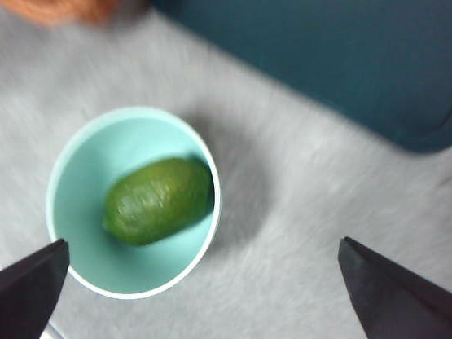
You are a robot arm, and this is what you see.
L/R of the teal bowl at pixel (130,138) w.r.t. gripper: left
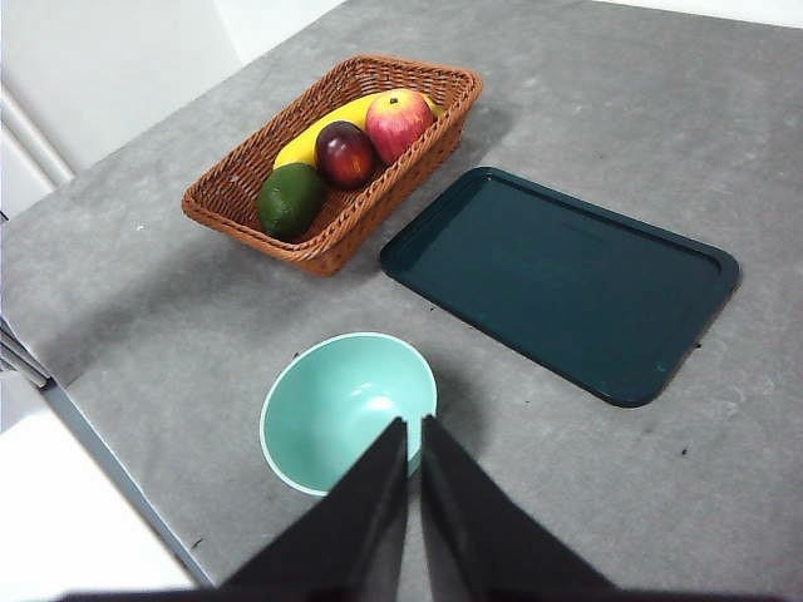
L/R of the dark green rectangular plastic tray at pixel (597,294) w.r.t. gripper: right
